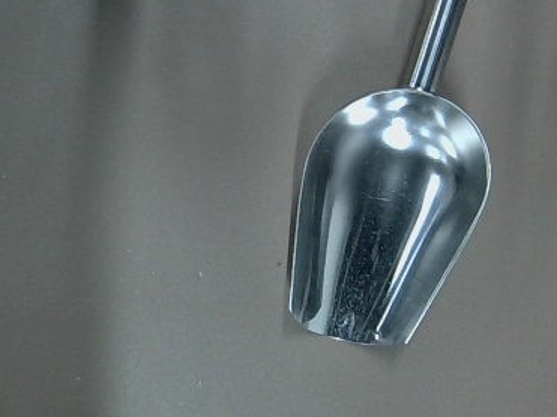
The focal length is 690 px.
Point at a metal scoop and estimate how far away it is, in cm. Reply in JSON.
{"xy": [397, 165], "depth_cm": 36.7}
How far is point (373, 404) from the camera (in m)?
0.410
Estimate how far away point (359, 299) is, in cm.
38.9
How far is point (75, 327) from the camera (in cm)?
40.2
